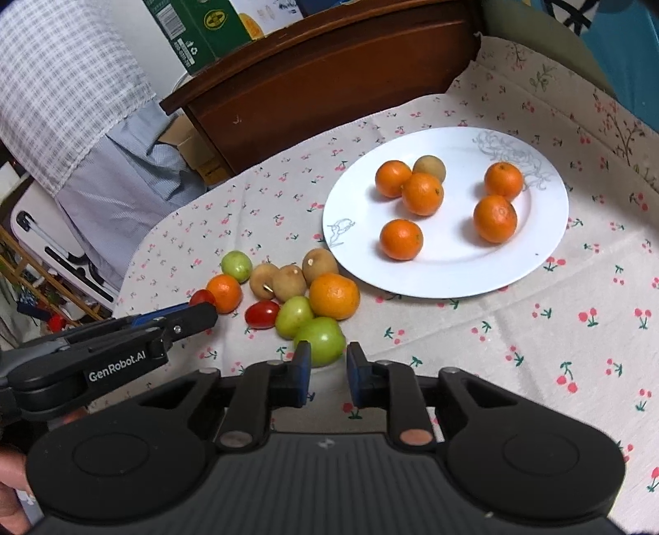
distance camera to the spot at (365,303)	210 mm
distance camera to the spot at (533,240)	169 mm
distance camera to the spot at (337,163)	338 mm
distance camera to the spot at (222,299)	243 mm
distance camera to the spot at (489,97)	283 mm
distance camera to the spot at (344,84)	368 mm
